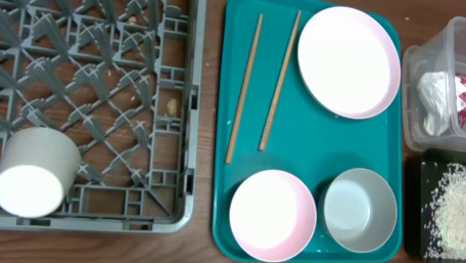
Prompt: In an unaltered print of this photo, which half, left or right, should you tell a friend to check for the cup?
Response: Left

Prompt: Pulling the cup toward the side edge of the photo it's farthest from: right or left?
Response: Right

